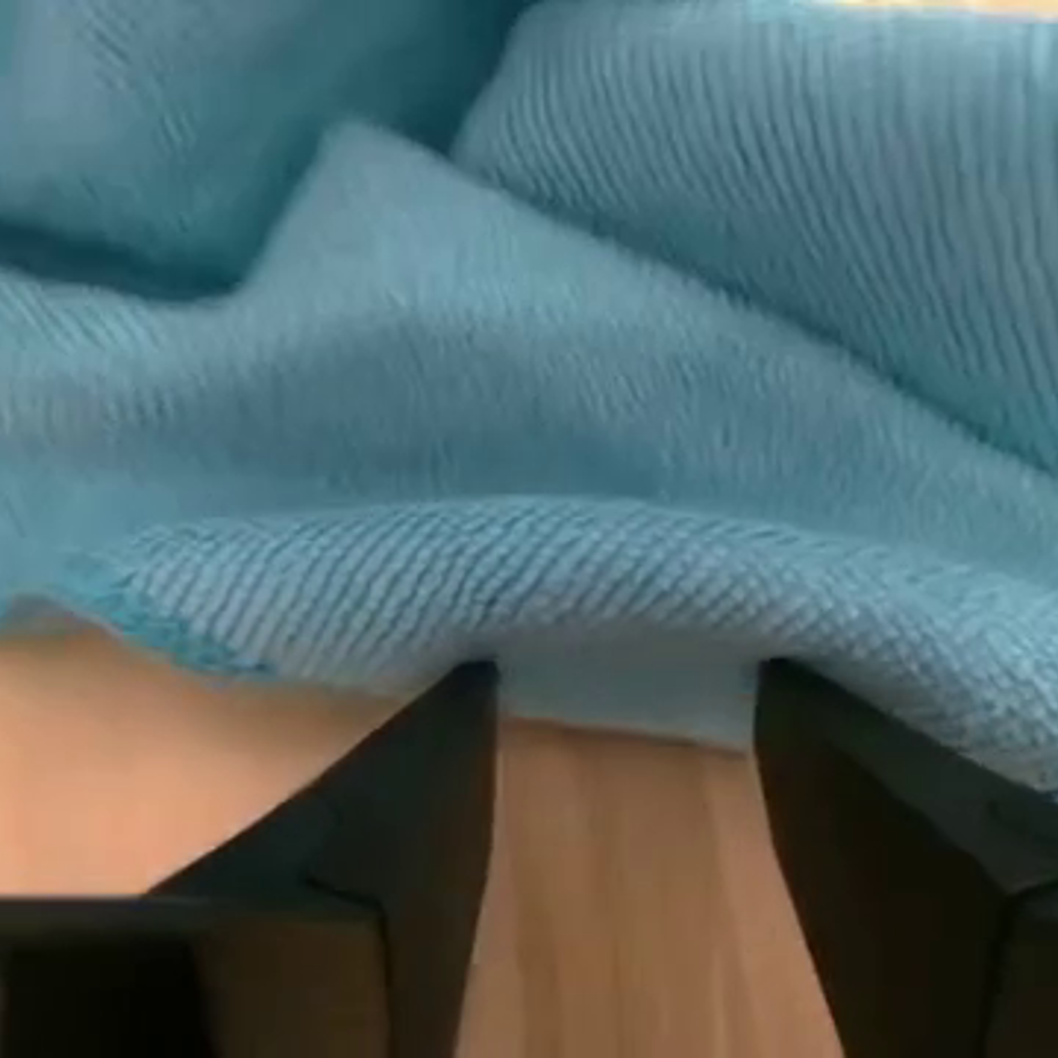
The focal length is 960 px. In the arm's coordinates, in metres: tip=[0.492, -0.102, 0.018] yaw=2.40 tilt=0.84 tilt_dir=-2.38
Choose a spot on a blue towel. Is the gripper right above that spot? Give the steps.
Blue towel: at (345, 339)
Spot straight below the gripper: (649, 695)
Error right in the picture ~ -0.037 m
Error up in the picture ~ 0.036 m
Picture right, in the arm's axes = (cos(yaw), sin(yaw)) = (cos(2.40), sin(2.40)) = (-0.737, 0.675)
Picture up, in the arm's axes = (-sin(yaw), cos(yaw)) = (-0.675, -0.737)
Move = error right * picture right + error up * picture up = -0.037 * (-0.737, 0.675) + 0.036 * (-0.675, -0.737) = (0.003, -0.052) m
Target = tip + move = (0.492, -0.102) + (0.003, -0.052) = (0.495, -0.154) m
Length of the move = sqrt(0.003**2 + (-0.052)**2) = 0.052 m
Lined up (within 0.02 m)? 0.052 >= 0.02, so no
